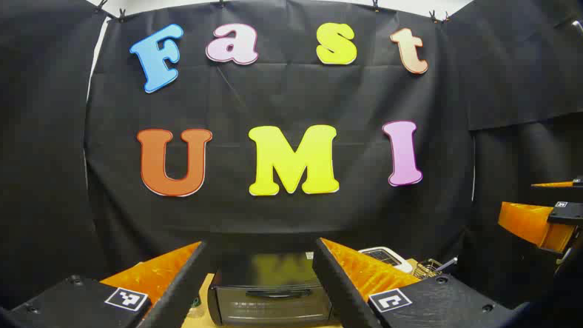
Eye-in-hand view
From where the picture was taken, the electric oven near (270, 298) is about 40.8 cm away.
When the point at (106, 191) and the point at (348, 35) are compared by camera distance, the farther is the point at (348, 35).
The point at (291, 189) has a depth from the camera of 84.1 cm.
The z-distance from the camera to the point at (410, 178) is 87.4 cm.
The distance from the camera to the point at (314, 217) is 83.9 cm.
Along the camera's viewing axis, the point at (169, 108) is 77.9 cm out.
